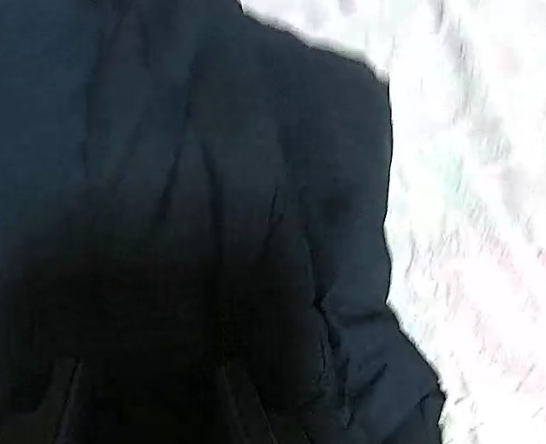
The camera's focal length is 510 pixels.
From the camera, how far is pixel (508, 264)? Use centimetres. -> 17.7 cm.
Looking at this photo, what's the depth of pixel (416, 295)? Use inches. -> 6.9 in.
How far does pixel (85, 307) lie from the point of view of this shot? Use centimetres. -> 13.6 cm.
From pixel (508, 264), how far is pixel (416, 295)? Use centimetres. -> 3.9 cm.
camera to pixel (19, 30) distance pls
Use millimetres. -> 209 mm.
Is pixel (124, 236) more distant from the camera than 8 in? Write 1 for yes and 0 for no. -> 0
